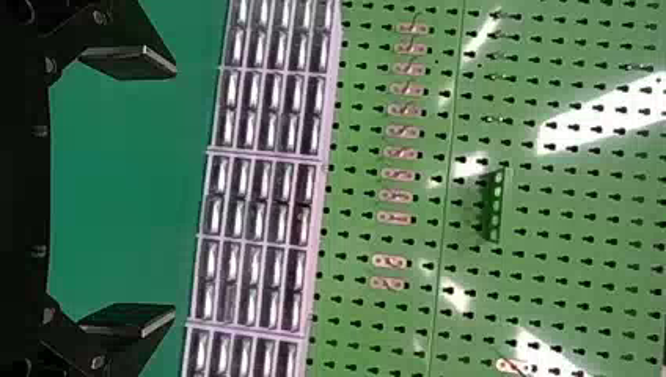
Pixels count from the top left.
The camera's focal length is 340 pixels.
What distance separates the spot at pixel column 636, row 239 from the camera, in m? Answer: 0.74 metres.
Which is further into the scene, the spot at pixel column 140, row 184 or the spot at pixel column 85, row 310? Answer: The spot at pixel column 140, row 184.
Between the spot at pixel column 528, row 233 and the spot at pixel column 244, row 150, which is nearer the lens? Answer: The spot at pixel column 244, row 150.
